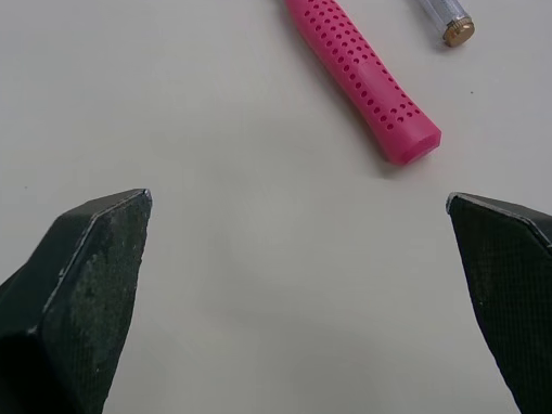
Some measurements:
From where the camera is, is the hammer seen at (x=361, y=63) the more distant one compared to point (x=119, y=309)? Yes.
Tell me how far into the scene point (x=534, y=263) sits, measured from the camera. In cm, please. 6.7
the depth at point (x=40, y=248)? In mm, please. 64
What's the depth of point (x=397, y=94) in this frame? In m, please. 0.178
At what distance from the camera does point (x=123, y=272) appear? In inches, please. 3.1
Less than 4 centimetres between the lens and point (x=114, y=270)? No.
